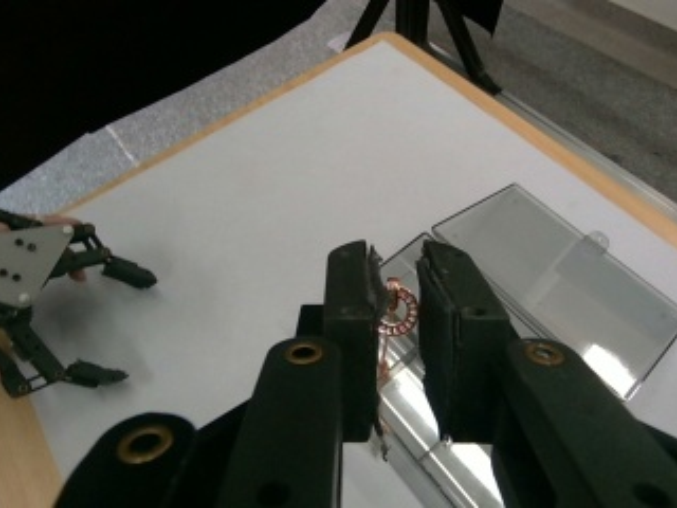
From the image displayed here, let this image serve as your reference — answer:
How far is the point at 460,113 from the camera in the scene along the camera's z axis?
19.49 inches

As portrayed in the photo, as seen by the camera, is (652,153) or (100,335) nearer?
(100,335)

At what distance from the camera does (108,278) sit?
426mm

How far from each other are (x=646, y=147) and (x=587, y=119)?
7.30 inches

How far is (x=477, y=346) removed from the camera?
0.075 meters

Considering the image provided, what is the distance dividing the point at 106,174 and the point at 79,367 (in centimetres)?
122.2

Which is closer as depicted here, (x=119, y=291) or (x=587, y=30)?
(x=119, y=291)

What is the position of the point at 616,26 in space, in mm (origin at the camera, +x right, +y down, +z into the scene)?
(950, -777, 1519)

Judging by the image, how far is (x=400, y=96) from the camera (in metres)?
0.516

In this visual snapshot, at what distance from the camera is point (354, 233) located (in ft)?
1.403

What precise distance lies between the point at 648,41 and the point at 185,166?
5.466 feet

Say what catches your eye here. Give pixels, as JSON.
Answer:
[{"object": "small copper wire coil", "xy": [398, 314]}]

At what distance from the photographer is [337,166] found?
1.546 ft

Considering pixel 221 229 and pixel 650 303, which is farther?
pixel 221 229

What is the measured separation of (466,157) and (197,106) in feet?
4.185

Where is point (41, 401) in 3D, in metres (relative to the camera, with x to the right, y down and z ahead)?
(-0.237, 0.117, 0.374)

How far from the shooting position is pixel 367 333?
7.7 cm

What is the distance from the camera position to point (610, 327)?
359 mm
